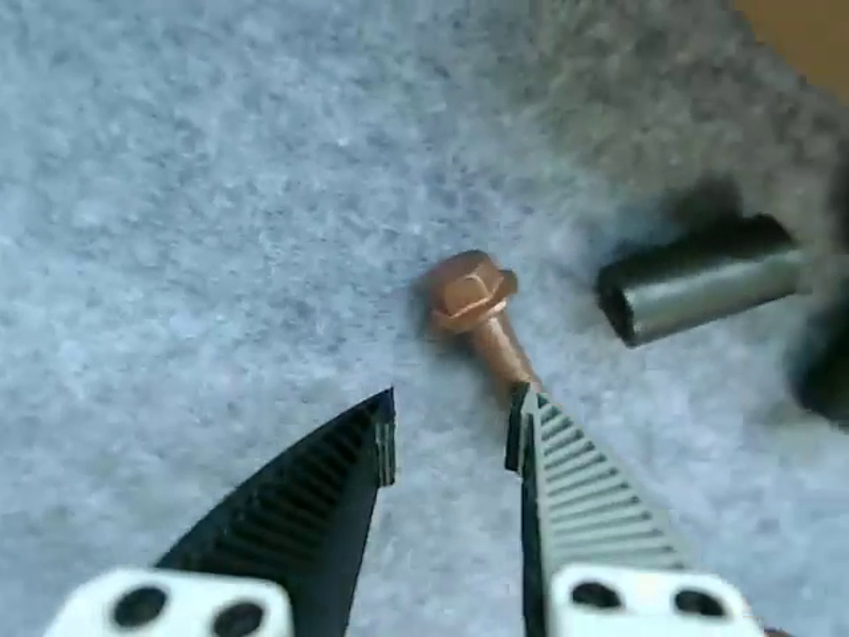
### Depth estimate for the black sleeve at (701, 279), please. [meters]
0.122 meters.

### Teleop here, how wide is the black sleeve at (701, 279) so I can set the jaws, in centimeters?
1.9 centimeters.

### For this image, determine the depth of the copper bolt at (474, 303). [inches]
4.9 inches.

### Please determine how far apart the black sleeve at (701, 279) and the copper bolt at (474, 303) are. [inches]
1.8 inches.

